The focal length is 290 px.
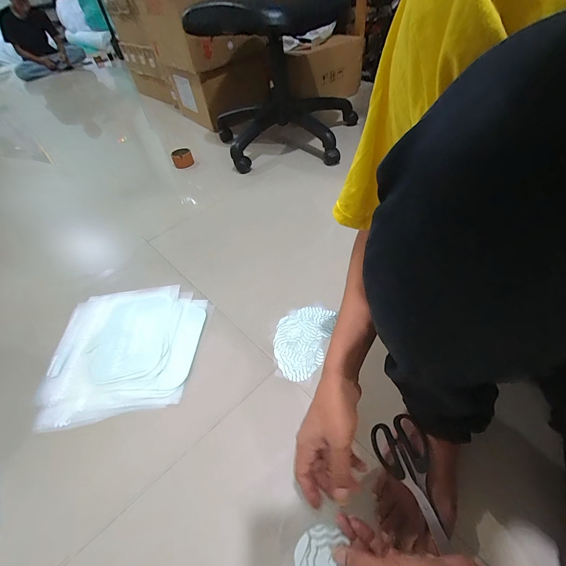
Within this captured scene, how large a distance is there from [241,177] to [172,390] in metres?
0.83

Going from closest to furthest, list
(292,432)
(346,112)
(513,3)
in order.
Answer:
(513,3)
(292,432)
(346,112)

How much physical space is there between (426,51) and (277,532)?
55.5cm

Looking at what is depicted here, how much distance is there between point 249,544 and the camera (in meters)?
0.41

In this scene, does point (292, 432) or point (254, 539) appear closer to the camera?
point (254, 539)

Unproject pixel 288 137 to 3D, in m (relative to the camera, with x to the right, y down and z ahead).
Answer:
(0.026, -0.632, 1.267)

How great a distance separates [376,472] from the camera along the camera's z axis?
43.8cm

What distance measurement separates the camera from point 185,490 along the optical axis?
1.491ft

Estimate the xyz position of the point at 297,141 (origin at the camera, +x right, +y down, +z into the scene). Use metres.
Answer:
(0.061, -0.616, 1.270)

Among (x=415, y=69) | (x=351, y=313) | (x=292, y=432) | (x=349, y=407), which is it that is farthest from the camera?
(x=292, y=432)

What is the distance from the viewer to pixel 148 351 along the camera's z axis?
61.5 centimetres

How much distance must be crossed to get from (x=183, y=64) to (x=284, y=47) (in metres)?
0.45

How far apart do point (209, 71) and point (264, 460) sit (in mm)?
1461

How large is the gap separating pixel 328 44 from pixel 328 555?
1.91 metres

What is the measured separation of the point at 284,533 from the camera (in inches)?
16.01

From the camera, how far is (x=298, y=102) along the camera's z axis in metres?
1.22

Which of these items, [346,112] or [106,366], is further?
[346,112]

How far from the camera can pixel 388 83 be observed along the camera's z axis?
0.27 meters

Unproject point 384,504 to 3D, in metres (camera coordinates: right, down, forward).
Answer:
(0.140, 0.305, 0.403)

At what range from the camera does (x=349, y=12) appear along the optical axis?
1574 mm

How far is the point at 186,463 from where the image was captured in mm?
474

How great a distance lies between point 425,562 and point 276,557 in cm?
21.7

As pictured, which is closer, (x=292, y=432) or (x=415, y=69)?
(x=415, y=69)
